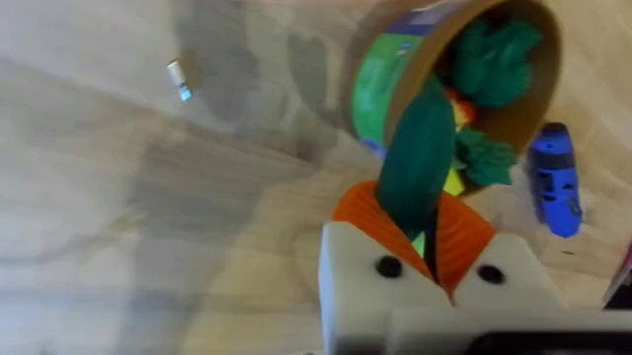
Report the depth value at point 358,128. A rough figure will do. The camera's distance to point 358,128 comes out to 28 cm.
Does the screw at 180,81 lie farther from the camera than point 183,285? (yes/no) No
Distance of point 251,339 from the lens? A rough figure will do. In camera coordinates, point 251,339 has a depth of 37 cm.
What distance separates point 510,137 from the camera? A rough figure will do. The camera depth at point 510,137 is 29 cm.
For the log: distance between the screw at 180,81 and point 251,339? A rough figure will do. The 3D distance between the screw at 180,81 and point 251,339 comes to 26 cm.
